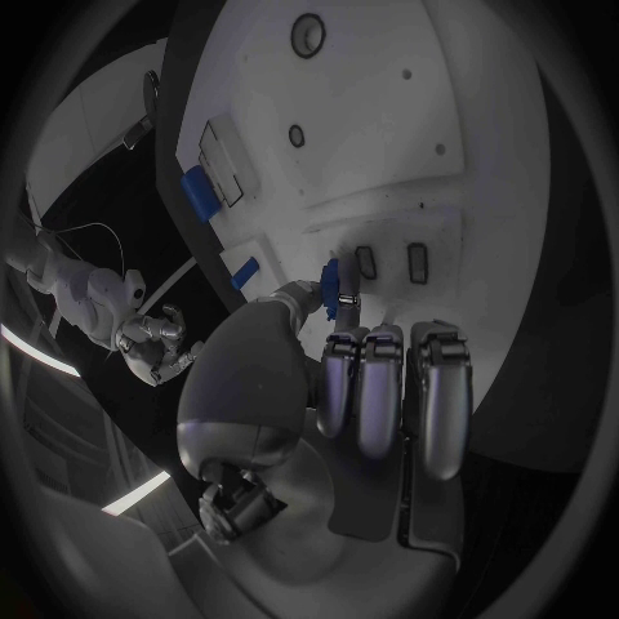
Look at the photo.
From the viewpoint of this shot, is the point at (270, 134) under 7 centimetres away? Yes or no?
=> No
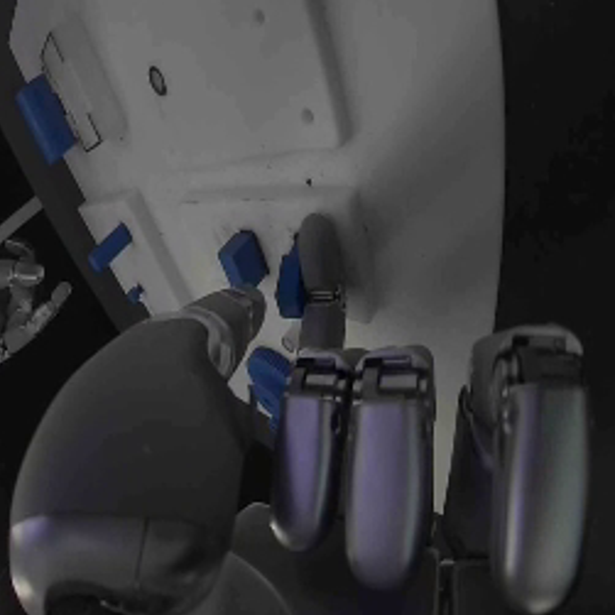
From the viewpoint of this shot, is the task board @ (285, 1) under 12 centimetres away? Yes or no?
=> Yes
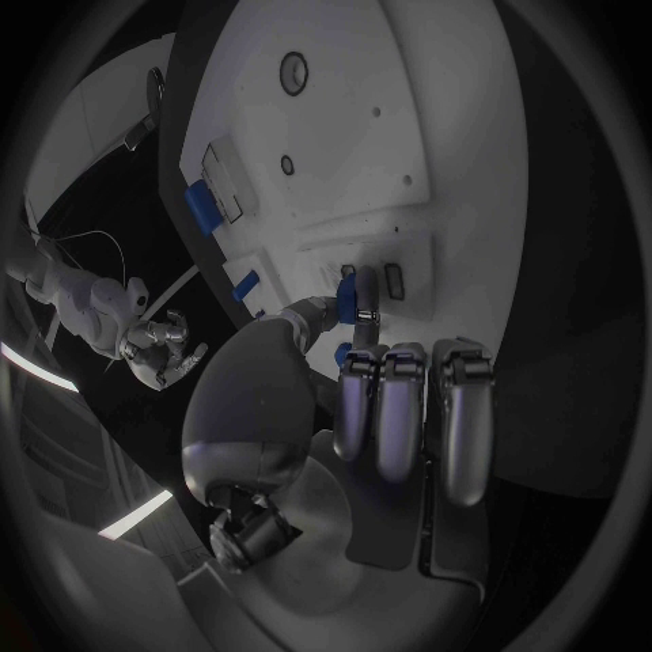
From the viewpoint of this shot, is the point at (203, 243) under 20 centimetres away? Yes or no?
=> No
